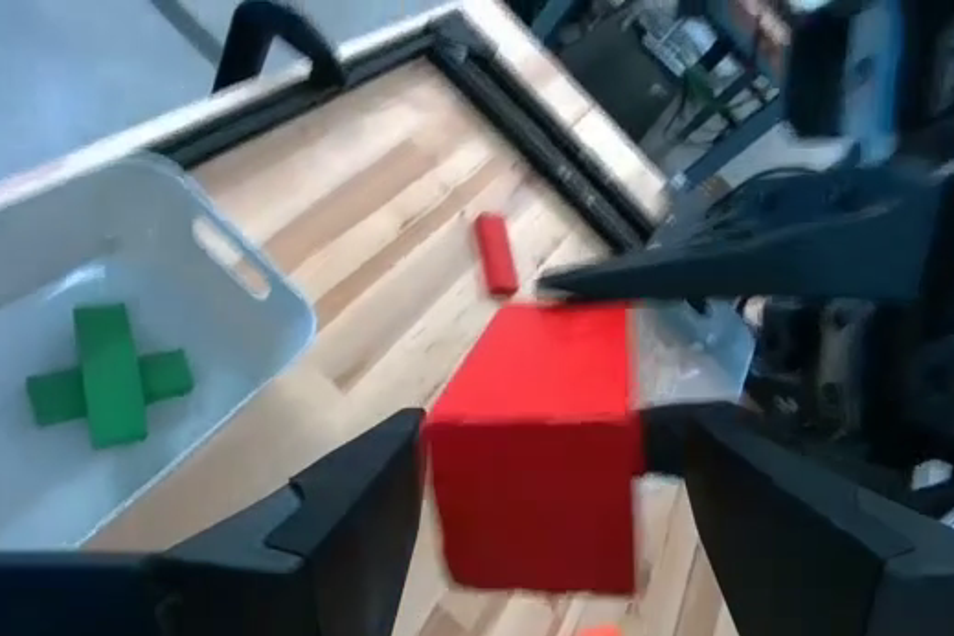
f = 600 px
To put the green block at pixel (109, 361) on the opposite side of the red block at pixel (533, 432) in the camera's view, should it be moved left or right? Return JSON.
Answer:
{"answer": "right"}
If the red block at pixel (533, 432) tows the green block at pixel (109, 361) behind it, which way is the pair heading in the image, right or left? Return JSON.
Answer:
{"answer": "right"}
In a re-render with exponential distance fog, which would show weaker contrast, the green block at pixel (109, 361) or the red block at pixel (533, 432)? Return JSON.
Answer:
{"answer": "the green block"}
